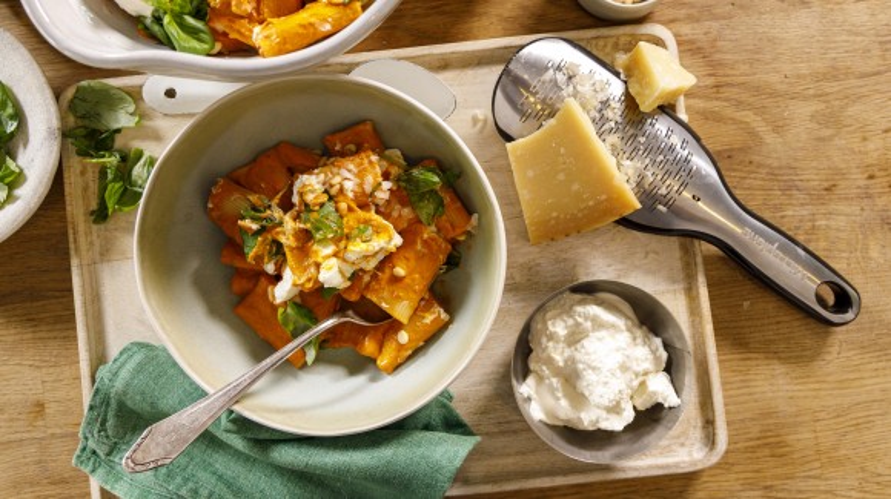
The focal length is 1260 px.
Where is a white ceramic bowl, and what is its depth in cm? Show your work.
Location: (203, 275)
Endpoints: (182, 134), (440, 392)
Size in pixels = √((440 - 182)² + (392 - 134)²) = 365 px
Physical size ≈ 20.6 cm
Depth = focal length · physical size / size in pixels = 1260 · 20.6 / 365 = 71.1 cm
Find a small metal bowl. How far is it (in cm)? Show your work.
Location: (642, 419)
Endpoints: (573, 458), (656, 300)
Size in pixels = √((656 - 573)² + (458 - 300)²) = 178 px
Physical size ≈ 10.6 cm
Depth = focal length · physical size / size in pixels = 1260 · 10.6 / 178 = 75.0 cm
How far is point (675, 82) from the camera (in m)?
0.744
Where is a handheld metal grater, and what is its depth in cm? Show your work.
Location: (664, 171)
Endpoints: (513, 57), (854, 315)
Size in pixels = √((854 - 513)² + (315 - 57)²) = 428 px
Physical size ≈ 25.8 cm
Depth = focal length · physical size / size in pixels = 1260 · 25.8 / 428 = 76.0 cm
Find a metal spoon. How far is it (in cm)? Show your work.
Location: (214, 406)
Endpoints: (125, 467), (349, 310)
Size in pixels = √((349 - 125)² + (467 - 310)²) = 274 px
Physical size ≈ 14.8 cm
Depth = focal length · physical size / size in pixels = 1260 · 14.8 / 274 = 68.1 cm
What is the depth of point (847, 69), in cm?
80.8
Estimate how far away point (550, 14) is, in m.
0.783
